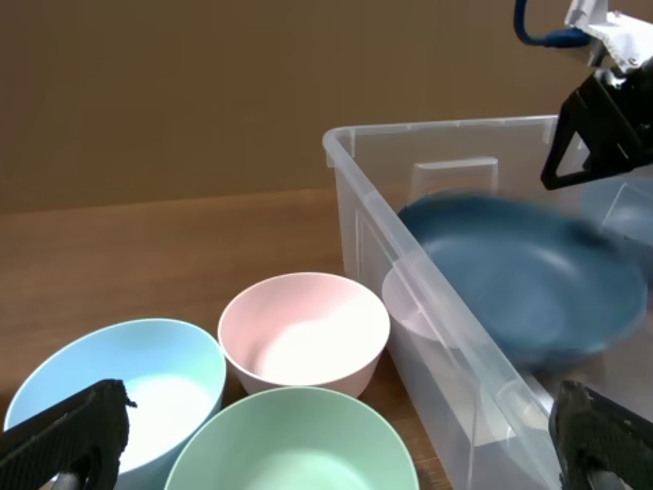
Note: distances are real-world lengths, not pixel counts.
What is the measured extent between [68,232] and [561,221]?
53.4 centimetres

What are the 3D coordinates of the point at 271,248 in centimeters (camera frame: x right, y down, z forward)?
(-6.0, 0.4, 48.6)

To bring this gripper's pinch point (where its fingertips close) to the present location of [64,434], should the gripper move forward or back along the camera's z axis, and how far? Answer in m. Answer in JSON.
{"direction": "back", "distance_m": 0.019}

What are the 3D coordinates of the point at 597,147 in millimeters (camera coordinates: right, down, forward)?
(189, -68, 298)

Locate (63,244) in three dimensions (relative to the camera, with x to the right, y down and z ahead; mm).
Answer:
(-294, -1, 503)

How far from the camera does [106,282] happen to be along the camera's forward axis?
17.26 inches

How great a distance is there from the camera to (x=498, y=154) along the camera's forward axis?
17.43 inches

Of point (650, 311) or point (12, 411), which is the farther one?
point (650, 311)

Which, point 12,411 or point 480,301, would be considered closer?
point 12,411

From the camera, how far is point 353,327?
34.1 cm

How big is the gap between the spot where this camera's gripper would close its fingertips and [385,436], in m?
0.16

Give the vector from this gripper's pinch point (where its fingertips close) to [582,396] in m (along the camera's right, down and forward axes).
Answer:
(0.047, -0.005, -0.013)

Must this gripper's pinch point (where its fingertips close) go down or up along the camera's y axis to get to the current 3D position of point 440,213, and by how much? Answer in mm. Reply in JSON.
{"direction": "up", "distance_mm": 64}

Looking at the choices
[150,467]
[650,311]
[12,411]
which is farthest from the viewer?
[650,311]

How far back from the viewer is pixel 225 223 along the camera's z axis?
0.54 m

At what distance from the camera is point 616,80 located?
28.8 centimetres

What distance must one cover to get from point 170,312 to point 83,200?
277 millimetres

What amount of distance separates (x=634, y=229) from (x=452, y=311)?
0.30 meters

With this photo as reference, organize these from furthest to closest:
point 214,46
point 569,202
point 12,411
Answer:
point 214,46 → point 569,202 → point 12,411

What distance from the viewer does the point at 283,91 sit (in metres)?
0.55

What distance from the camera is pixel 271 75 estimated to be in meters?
0.54

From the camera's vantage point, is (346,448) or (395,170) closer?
(346,448)

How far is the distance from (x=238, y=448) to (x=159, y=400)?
0.291 ft

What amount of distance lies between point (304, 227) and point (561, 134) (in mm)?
292

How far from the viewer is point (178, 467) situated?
0.710 feet

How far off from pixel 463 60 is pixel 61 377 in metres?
0.56

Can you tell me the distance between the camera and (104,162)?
0.56 m
